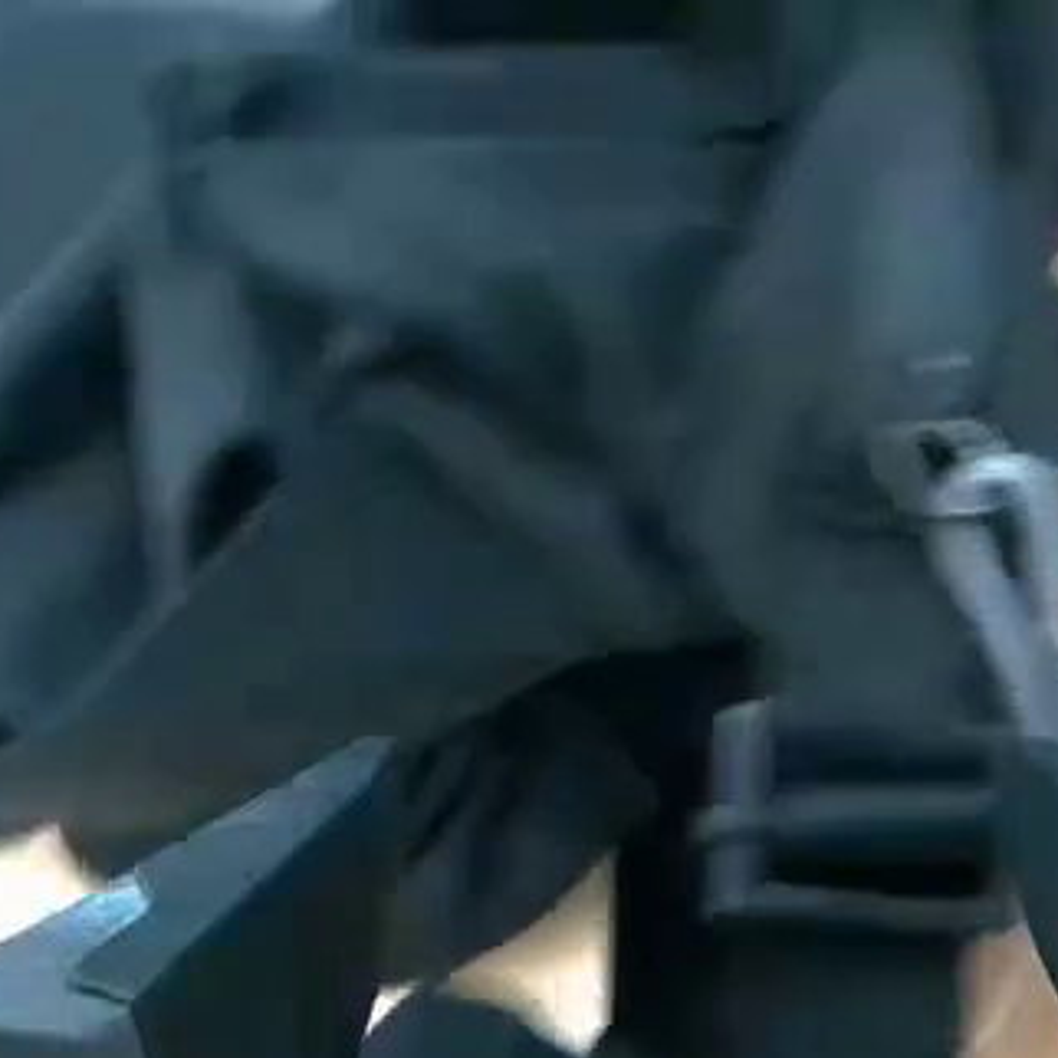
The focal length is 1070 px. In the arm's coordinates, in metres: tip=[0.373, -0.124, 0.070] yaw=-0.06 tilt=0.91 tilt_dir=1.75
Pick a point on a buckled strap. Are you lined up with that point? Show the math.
Buckled strap: at (849, 836)
Going straight down, the gripper lands at: (752, 842)
Gap right in the picture: about 0.011 m
Gap up in the picture: about 0.001 m
Picture right, in the arm's axes = (cos(yaw), sin(yaw)) = (cos(-0.06), sin(-0.06)) = (0.998, -0.060)
Picture up, in the arm's axes = (-sin(yaw), cos(yaw)) = (0.060, 0.998)
Move = gap right * picture right + gap up * picture up = 0.011 * (0.998, -0.060) + 0.001 * (0.060, 0.998) = (0.011, 0.000) m
Goal = tip + move = (0.373, -0.124) + (0.011, 0.000) = (0.384, -0.124) m
Length of the move = sqrt(0.011^2 + 0.000^2) = 0.011 m
Lined up (within 0.02 m)? 0.011 < 0.02, so yes
